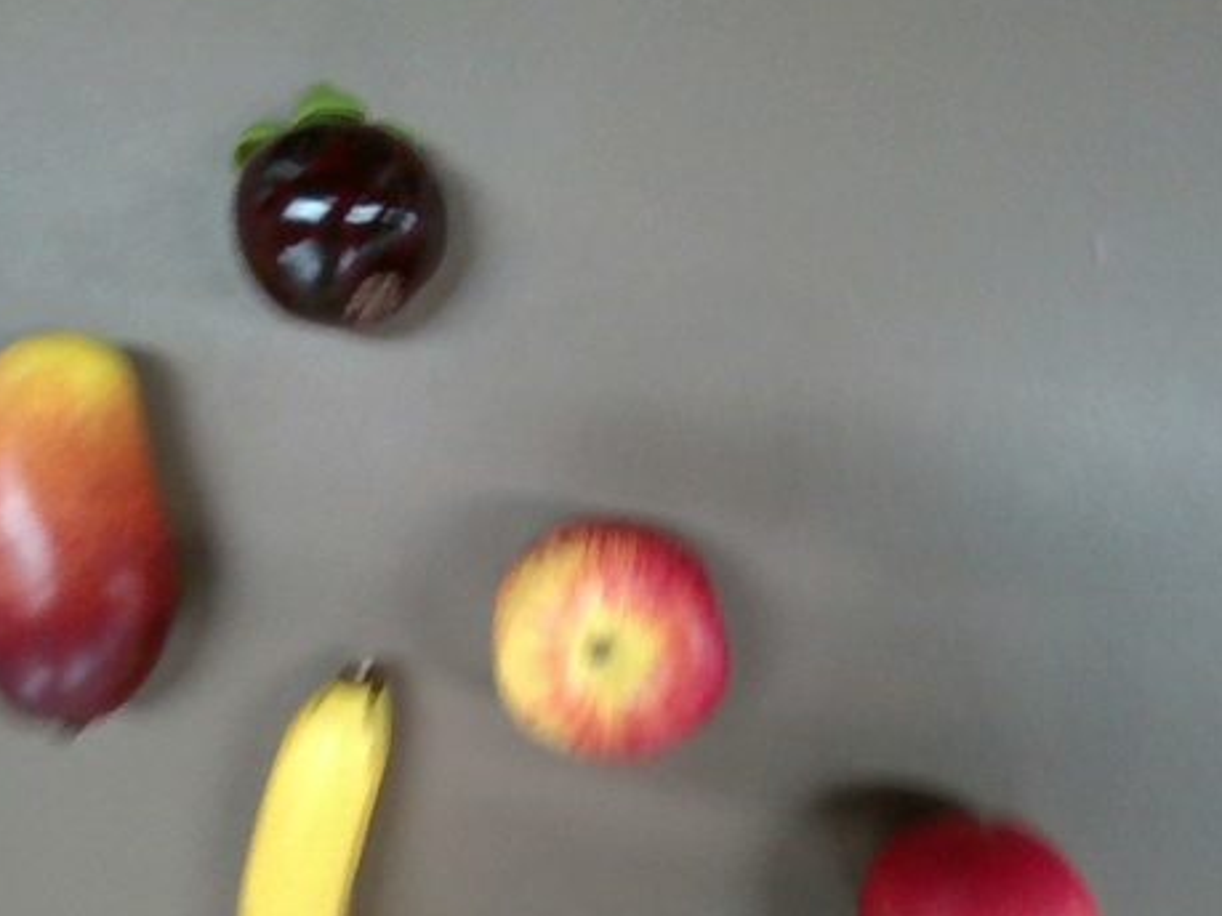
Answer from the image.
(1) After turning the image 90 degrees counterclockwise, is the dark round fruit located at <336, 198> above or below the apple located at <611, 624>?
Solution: below
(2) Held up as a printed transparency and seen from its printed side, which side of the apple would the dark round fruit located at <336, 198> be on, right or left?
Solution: left
